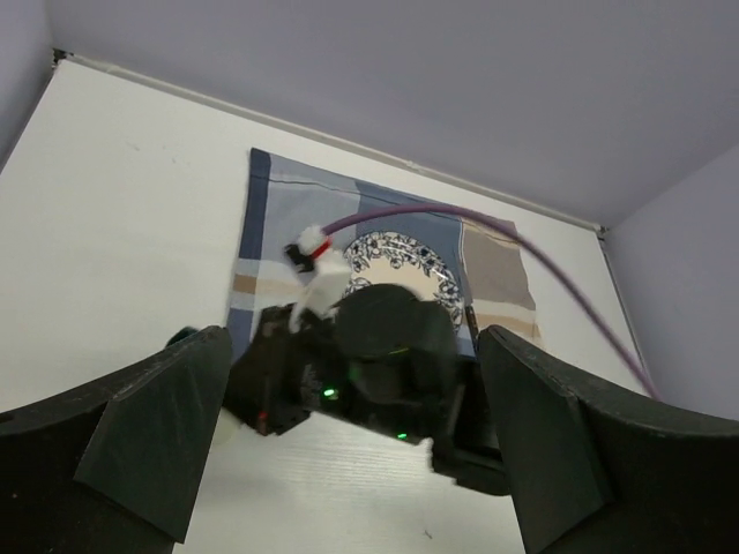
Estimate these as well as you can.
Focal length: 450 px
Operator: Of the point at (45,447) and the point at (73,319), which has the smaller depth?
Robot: the point at (45,447)
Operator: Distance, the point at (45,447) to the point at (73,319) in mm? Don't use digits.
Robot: five hundred nineteen millimetres
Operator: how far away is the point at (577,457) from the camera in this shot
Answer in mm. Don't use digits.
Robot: eighty-one millimetres
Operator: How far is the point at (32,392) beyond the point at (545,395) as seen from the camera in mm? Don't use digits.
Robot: three hundred fifty-seven millimetres
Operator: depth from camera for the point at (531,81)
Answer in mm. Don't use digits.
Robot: seven hundred fifty-four millimetres
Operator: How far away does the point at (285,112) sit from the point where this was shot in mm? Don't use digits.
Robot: seven hundred ninety-seven millimetres
